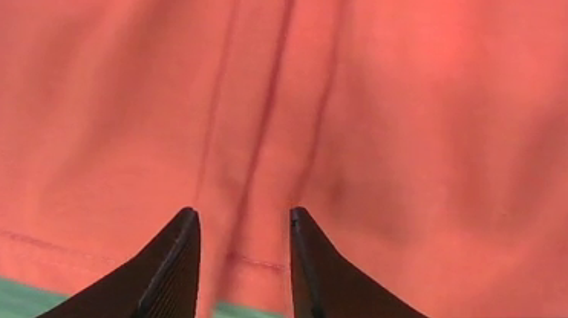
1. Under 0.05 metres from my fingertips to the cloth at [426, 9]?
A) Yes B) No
B
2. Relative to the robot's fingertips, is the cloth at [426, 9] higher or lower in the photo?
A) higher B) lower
A
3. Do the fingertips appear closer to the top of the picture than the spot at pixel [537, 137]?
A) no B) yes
A
